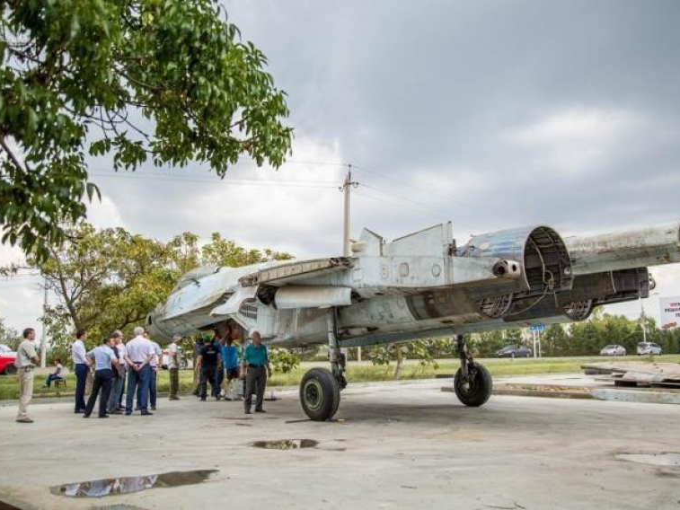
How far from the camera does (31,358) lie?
1191 cm

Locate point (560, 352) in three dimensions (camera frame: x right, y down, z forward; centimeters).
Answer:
(2760, 1218, 7522)

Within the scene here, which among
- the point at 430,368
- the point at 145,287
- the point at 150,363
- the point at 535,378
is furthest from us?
the point at 430,368

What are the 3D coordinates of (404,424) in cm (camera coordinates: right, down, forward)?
(121, 316, 1129)

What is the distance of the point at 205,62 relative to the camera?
606 centimetres

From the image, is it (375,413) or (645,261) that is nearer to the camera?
(645,261)

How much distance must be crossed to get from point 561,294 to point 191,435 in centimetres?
702

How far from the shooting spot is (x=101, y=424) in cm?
1202

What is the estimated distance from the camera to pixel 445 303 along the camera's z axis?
10509 millimetres

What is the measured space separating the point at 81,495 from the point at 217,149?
3.92 m

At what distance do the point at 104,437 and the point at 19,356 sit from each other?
3.23 m

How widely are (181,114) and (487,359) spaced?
63778 millimetres

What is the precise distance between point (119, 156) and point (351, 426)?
6413 mm

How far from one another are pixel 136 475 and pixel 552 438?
6.03m

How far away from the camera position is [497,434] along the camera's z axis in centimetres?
969

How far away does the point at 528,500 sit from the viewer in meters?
5.38

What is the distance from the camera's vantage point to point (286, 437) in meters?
9.68

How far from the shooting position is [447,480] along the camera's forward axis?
245 inches

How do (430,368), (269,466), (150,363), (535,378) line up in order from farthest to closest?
(430,368)
(535,378)
(150,363)
(269,466)

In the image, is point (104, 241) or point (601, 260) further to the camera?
point (104, 241)

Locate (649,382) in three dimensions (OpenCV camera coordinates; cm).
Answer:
(929, 384, 1801)

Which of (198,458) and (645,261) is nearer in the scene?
(198,458)

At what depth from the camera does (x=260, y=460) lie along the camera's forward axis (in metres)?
7.52
